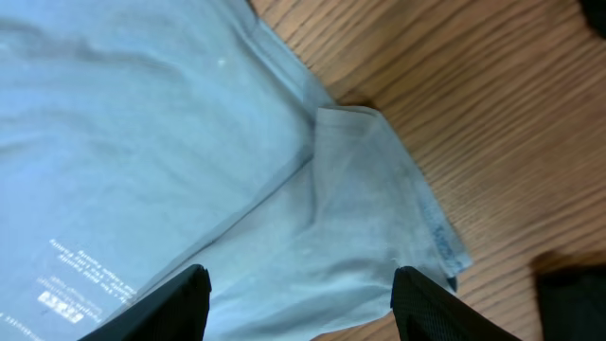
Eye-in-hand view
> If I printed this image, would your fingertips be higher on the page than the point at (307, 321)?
Yes.
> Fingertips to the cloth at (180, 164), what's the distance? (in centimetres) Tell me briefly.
15.3 cm from the fingertips.
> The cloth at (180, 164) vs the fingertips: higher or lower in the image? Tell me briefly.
In the image, the cloth at (180, 164) appears higher than the fingertips.
